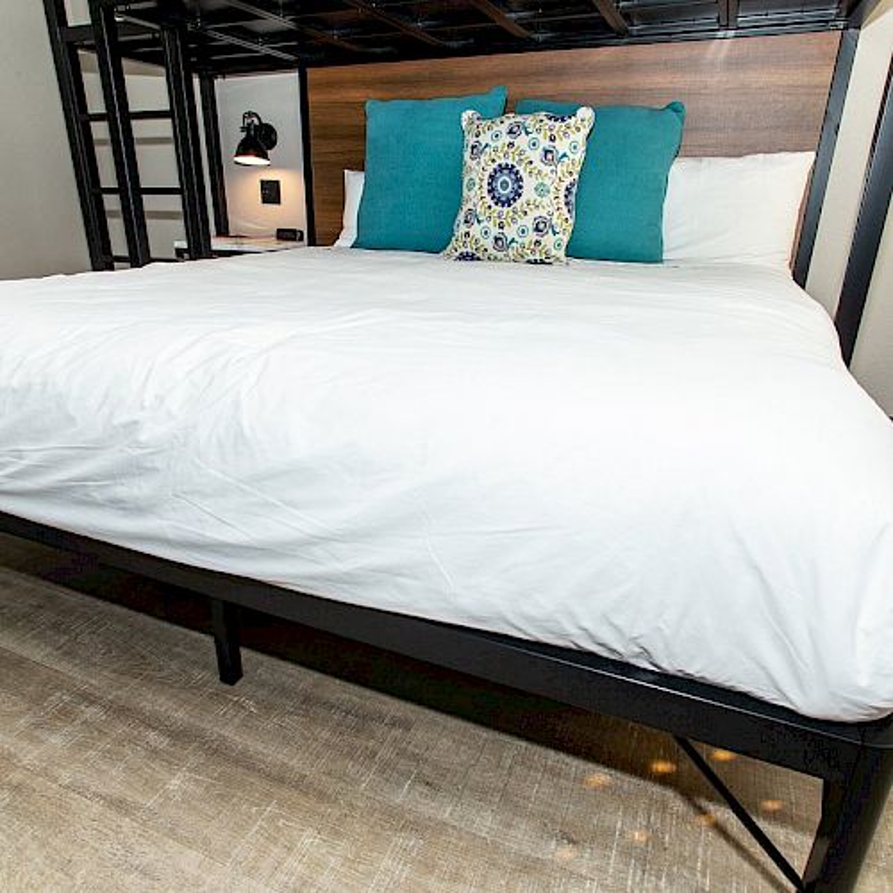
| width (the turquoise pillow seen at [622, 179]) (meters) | 0.48 |
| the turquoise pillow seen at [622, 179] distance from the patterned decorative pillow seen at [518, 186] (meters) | 0.32 |
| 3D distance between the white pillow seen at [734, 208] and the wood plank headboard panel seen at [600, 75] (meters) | 0.73 |
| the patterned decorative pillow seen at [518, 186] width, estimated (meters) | 0.44 |
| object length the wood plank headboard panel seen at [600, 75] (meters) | 1.70 |
